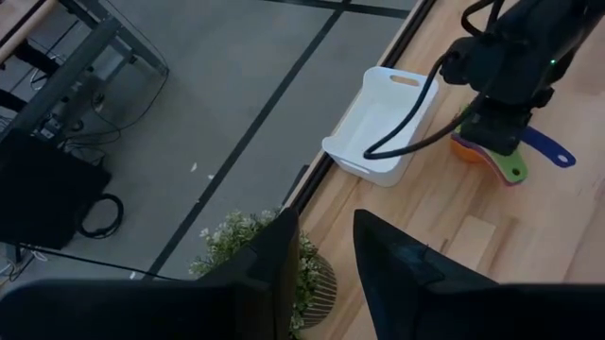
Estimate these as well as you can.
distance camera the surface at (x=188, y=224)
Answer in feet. About 5.9 feet.
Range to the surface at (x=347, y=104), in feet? About 5.7 feet.
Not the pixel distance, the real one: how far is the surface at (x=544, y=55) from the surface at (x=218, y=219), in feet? About 5.5 feet.
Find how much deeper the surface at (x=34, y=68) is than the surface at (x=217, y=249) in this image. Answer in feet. About 7.6 feet.
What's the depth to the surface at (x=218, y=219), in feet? About 5.7 feet.
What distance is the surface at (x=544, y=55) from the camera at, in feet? About 0.8 feet.
